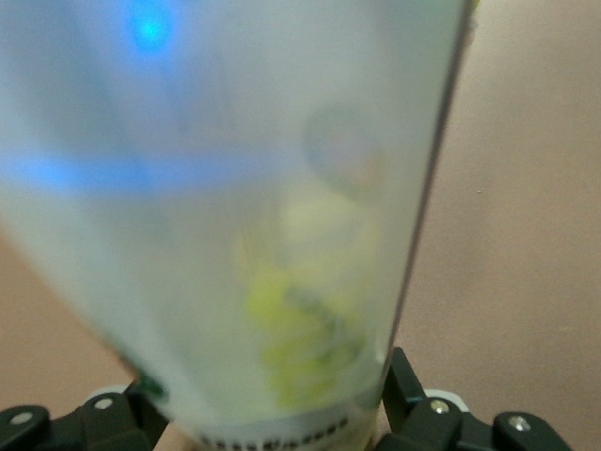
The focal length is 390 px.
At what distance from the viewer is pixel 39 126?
0.142 meters

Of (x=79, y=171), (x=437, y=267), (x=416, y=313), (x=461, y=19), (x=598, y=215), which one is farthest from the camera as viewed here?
(x=461, y=19)

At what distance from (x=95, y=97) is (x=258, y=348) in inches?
4.29

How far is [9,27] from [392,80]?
188 mm

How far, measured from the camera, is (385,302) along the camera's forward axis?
210mm

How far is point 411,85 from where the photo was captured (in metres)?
0.282

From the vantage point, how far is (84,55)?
14.2 cm

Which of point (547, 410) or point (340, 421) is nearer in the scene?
point (340, 421)

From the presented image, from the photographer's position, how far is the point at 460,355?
0.604 feet

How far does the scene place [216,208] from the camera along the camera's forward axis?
0.145 meters

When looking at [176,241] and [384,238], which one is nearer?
[176,241]

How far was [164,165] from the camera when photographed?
0.140 metres

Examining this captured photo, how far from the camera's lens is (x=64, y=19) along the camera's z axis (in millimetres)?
141

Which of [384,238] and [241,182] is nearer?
[241,182]

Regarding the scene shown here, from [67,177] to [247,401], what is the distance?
103 mm

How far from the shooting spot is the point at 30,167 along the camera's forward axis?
6.04 inches

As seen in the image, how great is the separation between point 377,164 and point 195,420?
6.49 inches

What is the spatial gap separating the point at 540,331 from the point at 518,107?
23.4cm

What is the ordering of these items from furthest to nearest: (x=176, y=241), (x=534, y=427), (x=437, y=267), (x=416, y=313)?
(x=437, y=267) → (x=416, y=313) → (x=176, y=241) → (x=534, y=427)

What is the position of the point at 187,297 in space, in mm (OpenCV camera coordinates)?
(-44, 28, 150)

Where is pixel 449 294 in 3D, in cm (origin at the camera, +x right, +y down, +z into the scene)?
(8.2, 3.8, 20.9)

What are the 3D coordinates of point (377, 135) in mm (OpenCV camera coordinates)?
(45, -52, 223)

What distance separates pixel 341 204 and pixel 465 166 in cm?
16.5
